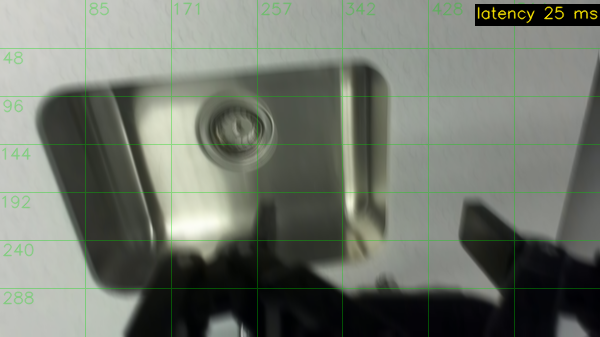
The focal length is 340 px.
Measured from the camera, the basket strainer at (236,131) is 55 cm away.
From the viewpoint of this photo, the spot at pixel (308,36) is 35 cm away.
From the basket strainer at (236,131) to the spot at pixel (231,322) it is 28 cm.
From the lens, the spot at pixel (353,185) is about 58 cm away.
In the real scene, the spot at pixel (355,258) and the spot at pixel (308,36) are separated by 30 cm, point to point.
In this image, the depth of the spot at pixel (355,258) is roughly 49 cm.
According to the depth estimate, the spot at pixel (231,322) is 48 cm from the camera.
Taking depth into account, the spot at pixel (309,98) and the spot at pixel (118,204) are 33 cm apart.
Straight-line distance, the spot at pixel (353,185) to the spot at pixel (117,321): 39 cm.
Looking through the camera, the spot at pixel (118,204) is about 52 cm away.
